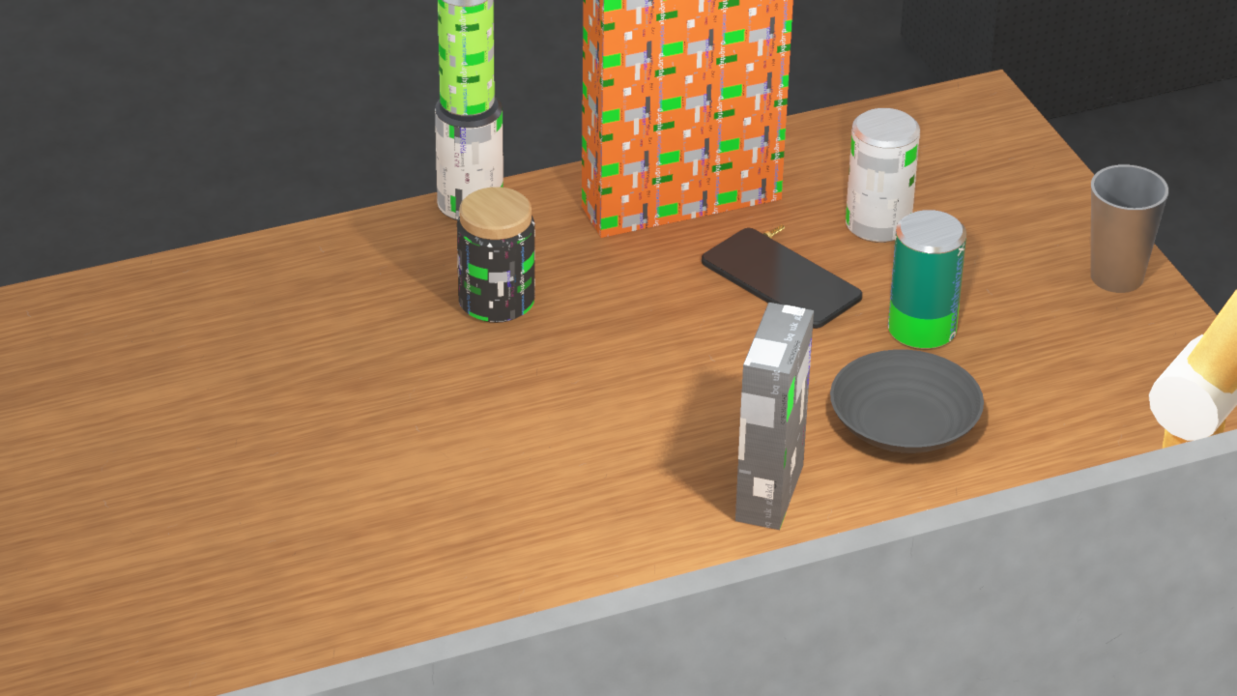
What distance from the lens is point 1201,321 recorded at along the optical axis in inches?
121.08

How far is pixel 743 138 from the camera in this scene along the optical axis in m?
3.15

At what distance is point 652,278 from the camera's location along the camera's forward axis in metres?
3.12

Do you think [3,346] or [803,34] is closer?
[3,346]

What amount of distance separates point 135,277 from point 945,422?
800mm

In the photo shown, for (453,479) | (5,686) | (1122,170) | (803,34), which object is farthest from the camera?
(803,34)

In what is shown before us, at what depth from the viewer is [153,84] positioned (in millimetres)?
4816

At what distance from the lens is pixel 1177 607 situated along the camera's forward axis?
2275 millimetres

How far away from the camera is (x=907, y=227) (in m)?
2.98

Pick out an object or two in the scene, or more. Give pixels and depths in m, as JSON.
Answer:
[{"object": "cup", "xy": [1124, 224], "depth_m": 3.047}, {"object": "can", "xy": [467, 155], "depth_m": 3.127}]

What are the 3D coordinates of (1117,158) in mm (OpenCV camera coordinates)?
(736, -280, 4703)

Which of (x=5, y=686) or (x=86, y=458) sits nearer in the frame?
(x=5, y=686)

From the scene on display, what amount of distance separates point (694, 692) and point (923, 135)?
50.80 inches

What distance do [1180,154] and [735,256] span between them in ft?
5.73

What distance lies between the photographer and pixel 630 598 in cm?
207.1

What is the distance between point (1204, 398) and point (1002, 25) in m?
2.03

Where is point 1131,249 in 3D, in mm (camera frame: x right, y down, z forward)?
(493, -94, 3069)

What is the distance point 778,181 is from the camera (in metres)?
3.20
